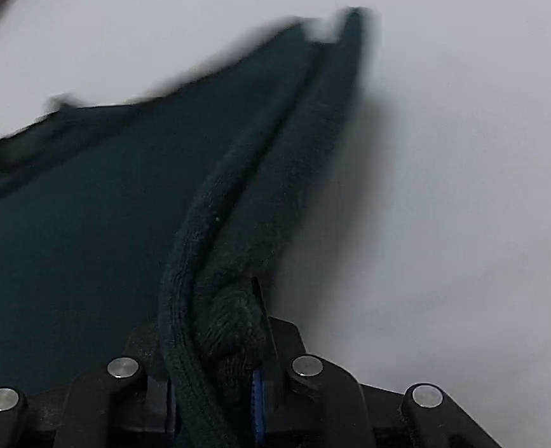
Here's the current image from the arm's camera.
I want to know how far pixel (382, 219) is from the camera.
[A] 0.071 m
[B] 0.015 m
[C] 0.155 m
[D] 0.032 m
[C]
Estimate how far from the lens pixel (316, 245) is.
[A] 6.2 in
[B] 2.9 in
[A]
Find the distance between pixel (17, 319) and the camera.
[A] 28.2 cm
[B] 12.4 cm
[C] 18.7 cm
[C]
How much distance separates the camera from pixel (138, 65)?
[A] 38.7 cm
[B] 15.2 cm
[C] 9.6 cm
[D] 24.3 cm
[D]
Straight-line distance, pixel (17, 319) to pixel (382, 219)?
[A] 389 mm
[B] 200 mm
[B]
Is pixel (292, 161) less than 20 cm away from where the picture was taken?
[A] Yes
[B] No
[A]
